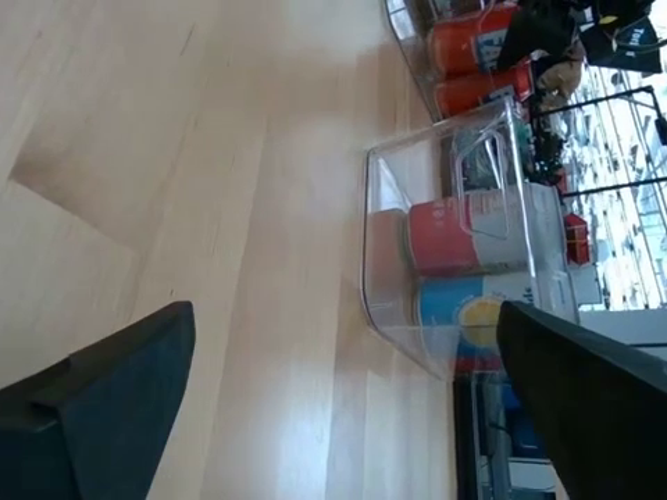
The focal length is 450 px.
What distance is point [196, 150] from the camera at?
1) 0.174 metres
2) 0.098 metres
1) 0.174 metres
From the camera's point of view, which is nearer: point [478, 157] or point [624, 171]?
1) point [478, 157]
2) point [624, 171]
1) point [478, 157]
How far from the camera would you say point [513, 186] is?
1) 0.371 metres
2) 0.689 metres
1) 0.371 metres
Which one is closer to the lens, point [595, 117] or point [259, 352], in this image?
1) point [595, 117]
2) point [259, 352]
2) point [259, 352]
what's the real distance point [259, 352] to point [513, 186]
1) 0.269 metres
2) 0.472 metres
3) 0.153 metres
4) 0.087 metres
1) 0.269 metres
